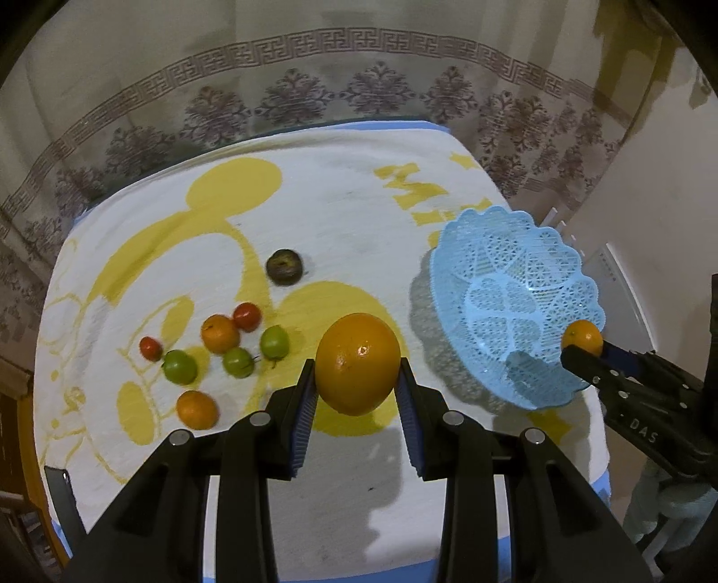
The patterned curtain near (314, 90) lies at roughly 38.5 centimeters from the camera.
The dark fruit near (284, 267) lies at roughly 27.0 centimeters from the camera.
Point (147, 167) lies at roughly 39.1 centimeters from the camera.
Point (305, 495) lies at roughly 19.3 centimeters from the camera.
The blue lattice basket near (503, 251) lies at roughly 28.7 centimeters from the camera.
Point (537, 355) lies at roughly 24.4 centimeters from the camera.
